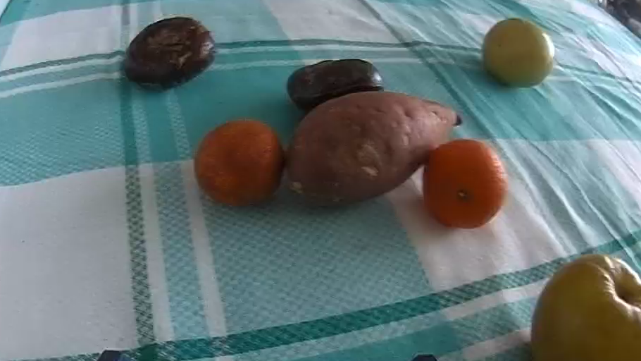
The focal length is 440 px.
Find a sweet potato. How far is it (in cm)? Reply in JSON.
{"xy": [359, 144], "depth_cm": 14.1}
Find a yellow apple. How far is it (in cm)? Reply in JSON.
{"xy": [597, 319], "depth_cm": 9.9}
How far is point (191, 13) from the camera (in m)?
0.255
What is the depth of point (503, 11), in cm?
35.5
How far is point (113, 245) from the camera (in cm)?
14.4
